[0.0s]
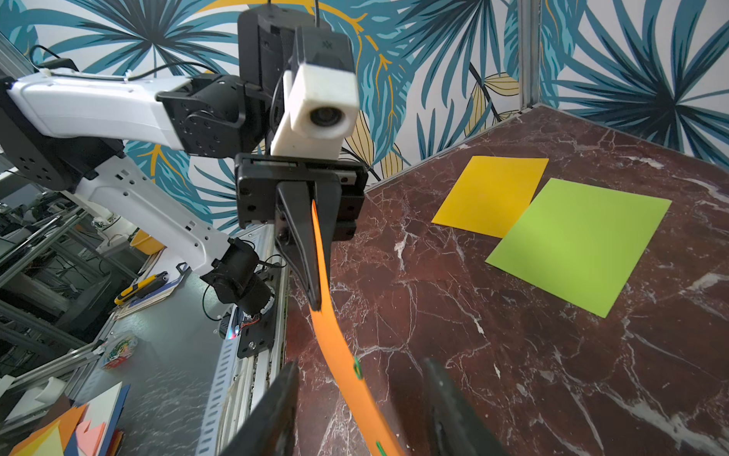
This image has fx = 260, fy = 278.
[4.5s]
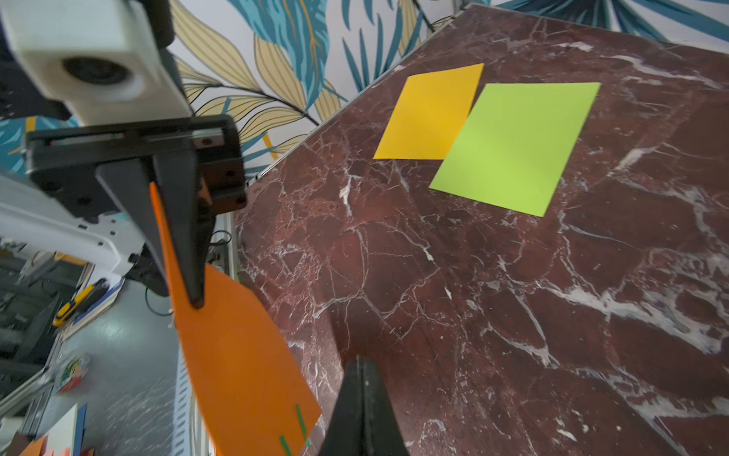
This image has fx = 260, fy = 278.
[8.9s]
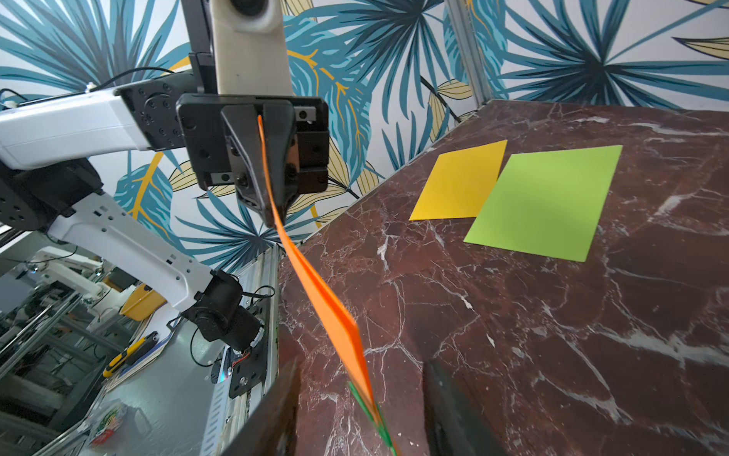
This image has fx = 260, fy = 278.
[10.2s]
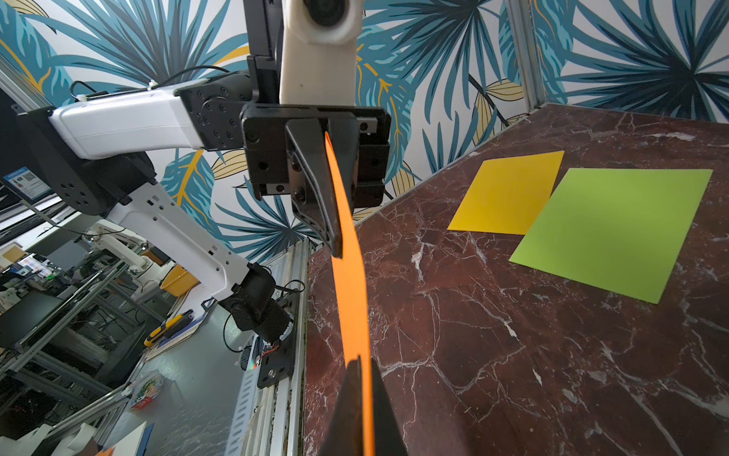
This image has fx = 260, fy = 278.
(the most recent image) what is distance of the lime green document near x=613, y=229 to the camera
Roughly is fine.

Depth: 0.34 meters.

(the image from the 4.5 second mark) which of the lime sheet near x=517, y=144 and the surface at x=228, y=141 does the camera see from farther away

The lime sheet near x=517, y=144 is the more distant one.

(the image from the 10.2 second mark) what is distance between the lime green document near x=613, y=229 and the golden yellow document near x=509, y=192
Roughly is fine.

0.17 meters or so.

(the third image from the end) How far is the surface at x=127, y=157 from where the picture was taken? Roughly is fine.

Roughly 0.14 meters.

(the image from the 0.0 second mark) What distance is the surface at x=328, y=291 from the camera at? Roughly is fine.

It's about 0.16 meters away.

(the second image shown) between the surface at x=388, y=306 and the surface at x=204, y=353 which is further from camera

The surface at x=388, y=306, by depth.

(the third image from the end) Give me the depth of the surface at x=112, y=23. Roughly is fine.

0.09 meters from the camera.

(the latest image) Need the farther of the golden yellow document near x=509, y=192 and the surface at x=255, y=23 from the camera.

The golden yellow document near x=509, y=192 is further.

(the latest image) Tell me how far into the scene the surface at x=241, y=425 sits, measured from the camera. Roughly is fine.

Somewhere near 0.42 meters.

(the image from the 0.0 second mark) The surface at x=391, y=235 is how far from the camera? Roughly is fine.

Looks like 0.54 meters.

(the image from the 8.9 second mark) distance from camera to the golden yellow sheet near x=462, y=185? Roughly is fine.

Close to 0.51 meters.

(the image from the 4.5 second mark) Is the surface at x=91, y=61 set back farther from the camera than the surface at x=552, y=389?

No.

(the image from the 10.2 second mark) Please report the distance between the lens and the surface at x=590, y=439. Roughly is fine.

The depth is 0.23 meters.

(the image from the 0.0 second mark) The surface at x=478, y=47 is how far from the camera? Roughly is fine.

Close to 0.63 meters.

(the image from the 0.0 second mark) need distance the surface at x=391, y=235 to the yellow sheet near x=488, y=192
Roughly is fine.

Looks like 0.21 meters.

